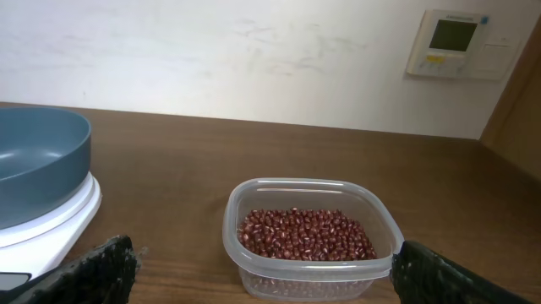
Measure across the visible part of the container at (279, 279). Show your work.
True span ≈ 15.9 cm
Opposite edges: (223, 239), (403, 239)
Apparent span = 403 - 223 = 180 px
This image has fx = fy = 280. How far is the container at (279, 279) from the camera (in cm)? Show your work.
Distance = focal length × true span / apparent span = 280 × 15.9 / 180 = 24.7 cm
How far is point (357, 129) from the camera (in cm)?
64.7
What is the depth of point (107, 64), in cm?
55.5
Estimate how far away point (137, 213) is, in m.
0.340
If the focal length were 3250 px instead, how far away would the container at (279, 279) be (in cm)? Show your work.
Distance = focal length × true span / apparent span = 3250 × 15.9 / 180 = 287.1 cm
